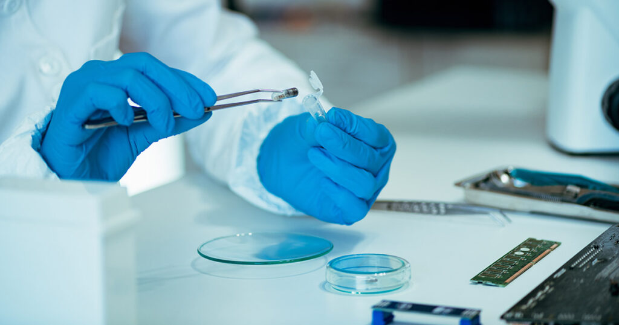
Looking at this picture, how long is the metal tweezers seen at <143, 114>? 13.3 cm
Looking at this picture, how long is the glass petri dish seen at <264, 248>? 8.6 cm
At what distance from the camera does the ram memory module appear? 60.2 cm
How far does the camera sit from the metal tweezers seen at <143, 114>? 60.6 cm
